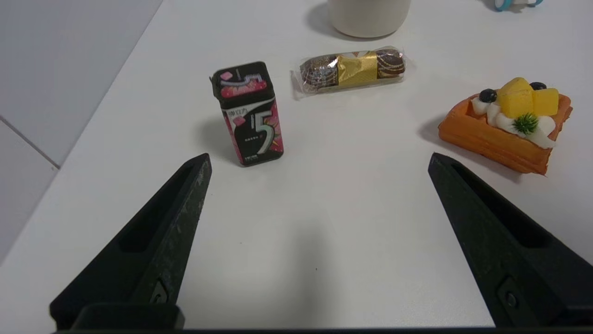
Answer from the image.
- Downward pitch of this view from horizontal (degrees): 52
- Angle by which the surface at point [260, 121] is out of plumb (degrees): 2
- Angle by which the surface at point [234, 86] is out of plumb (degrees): 90
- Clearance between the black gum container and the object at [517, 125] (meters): 0.138
